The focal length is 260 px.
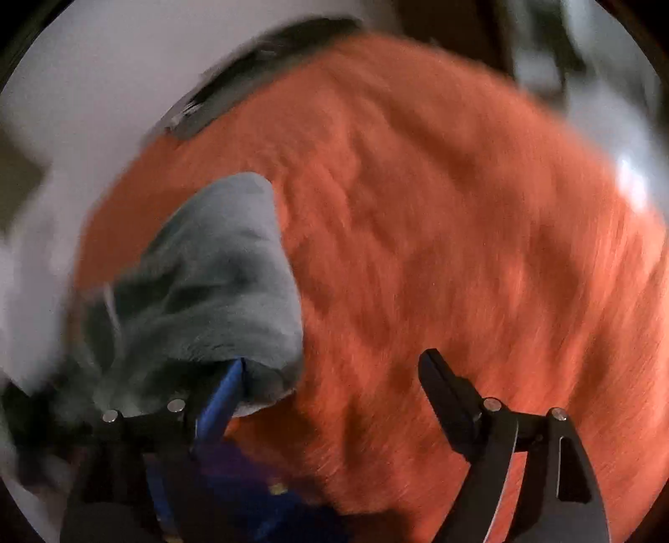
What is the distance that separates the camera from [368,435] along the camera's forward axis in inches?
5.41

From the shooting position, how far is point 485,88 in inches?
9.01

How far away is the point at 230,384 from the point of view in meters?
0.09

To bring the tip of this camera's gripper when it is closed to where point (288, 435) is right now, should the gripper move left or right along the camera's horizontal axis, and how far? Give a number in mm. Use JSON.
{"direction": "left", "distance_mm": 32}

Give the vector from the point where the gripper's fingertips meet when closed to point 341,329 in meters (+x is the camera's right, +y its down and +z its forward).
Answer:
(0.005, -0.004, 0.050)

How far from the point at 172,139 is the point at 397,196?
0.87m

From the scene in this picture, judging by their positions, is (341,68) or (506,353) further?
(341,68)

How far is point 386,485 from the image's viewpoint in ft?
0.38

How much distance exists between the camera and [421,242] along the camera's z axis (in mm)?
185

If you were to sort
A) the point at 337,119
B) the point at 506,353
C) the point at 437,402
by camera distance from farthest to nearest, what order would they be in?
the point at 337,119 > the point at 506,353 > the point at 437,402

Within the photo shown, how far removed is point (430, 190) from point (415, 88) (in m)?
0.21

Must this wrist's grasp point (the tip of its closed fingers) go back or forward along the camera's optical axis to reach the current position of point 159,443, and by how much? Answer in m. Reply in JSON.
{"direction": "back", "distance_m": 0.079}

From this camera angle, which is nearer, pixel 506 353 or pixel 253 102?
pixel 506 353

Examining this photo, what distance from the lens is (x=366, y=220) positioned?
21.5 cm

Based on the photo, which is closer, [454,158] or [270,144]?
[454,158]

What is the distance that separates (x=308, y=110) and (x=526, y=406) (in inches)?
17.61

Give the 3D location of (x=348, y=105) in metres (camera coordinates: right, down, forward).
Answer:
(0.021, -0.262, 0.315)

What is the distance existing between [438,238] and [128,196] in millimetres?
953

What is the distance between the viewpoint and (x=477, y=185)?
0.600 ft

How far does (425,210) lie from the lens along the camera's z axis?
196 millimetres

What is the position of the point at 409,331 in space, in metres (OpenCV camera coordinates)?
(0.049, 0.031, 0.159)

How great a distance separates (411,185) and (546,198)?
0.12 metres

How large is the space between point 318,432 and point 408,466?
0.06m

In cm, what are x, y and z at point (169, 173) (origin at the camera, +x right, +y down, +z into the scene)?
(-40.4, -27.0, 49.9)

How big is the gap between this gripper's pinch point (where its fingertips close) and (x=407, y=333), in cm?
5.5

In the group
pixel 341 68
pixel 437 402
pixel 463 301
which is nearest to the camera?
pixel 437 402

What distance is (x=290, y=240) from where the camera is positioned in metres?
0.23
